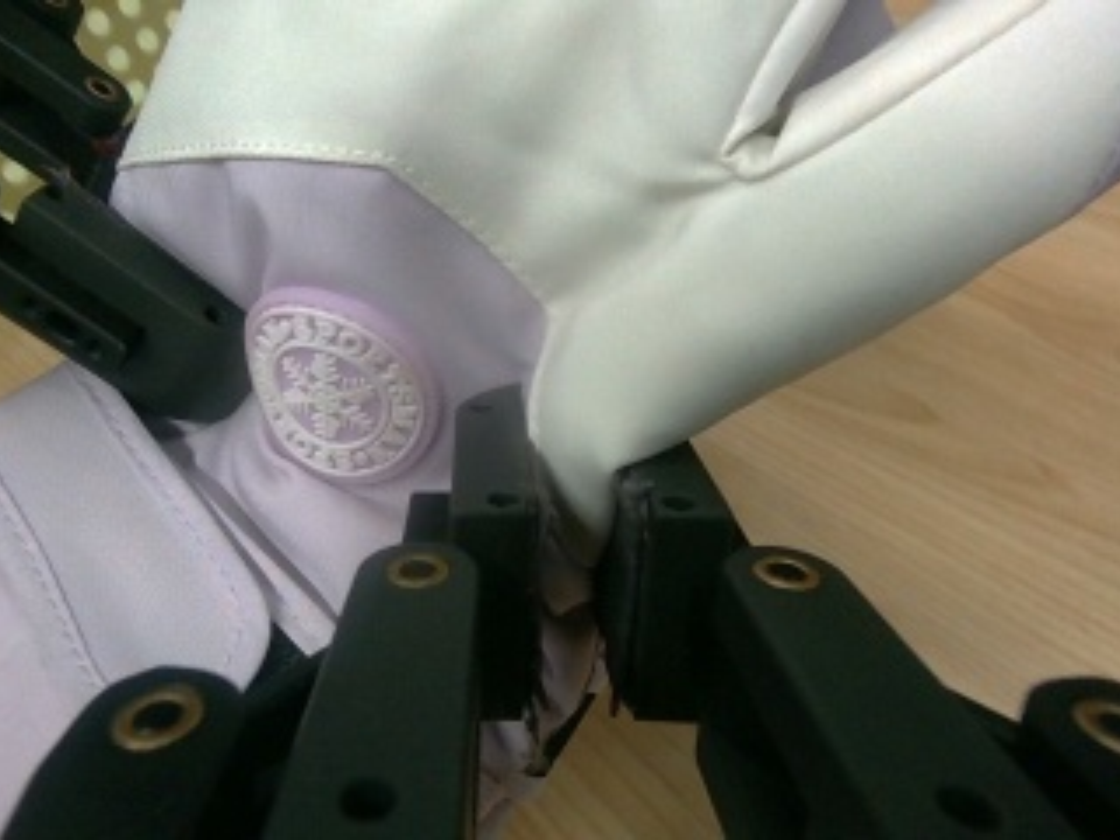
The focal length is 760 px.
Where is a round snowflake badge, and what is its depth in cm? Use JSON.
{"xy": [341, 386], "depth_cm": 9.6}
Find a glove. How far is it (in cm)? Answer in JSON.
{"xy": [610, 201], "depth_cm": 8.2}
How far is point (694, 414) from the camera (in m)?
0.087
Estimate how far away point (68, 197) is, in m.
0.110
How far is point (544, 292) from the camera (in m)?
0.090
